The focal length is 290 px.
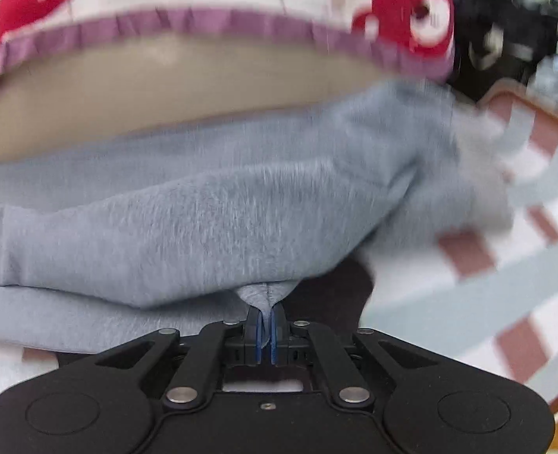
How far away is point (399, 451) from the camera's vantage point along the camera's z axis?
0.038 meters

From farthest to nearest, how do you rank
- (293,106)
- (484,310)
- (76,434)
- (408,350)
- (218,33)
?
(293,106) > (218,33) > (484,310) > (408,350) > (76,434)

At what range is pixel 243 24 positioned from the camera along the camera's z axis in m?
0.357

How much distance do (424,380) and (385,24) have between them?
54.4cm

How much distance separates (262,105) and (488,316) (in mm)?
456

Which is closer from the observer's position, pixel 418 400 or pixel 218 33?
pixel 418 400

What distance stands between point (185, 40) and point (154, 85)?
0.289ft

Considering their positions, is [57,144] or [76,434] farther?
[57,144]

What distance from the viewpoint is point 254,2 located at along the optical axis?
33.9 centimetres

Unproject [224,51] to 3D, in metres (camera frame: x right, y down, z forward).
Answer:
(-0.081, -0.269, 0.387)

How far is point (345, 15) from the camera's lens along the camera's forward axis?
385mm

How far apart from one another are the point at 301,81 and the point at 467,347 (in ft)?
1.503

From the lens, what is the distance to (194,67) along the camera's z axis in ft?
1.298

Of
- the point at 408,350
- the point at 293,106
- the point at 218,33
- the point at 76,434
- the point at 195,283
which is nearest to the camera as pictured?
the point at 76,434

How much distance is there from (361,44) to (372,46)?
0.022 metres

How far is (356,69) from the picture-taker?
46.2 cm

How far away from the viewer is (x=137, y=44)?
1.112 feet

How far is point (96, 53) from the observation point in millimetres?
322

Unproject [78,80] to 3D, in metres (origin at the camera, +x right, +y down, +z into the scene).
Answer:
(-0.313, -0.236, 0.344)

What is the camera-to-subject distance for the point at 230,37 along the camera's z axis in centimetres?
37.0

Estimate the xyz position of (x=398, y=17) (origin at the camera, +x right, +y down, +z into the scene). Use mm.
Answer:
(212, -371, 391)

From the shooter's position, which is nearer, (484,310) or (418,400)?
(418,400)

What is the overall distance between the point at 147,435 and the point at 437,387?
6.2 centimetres
